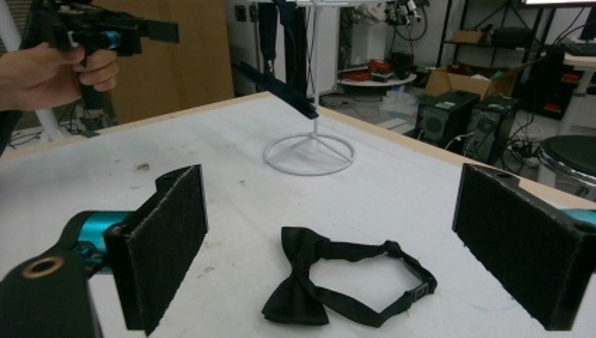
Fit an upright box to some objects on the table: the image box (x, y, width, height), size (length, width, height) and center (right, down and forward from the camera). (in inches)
- black bow tie: [261, 227, 176, 100]; [5.0, 3.5, 0.8]; [1.7, 3.5, 9.7] in

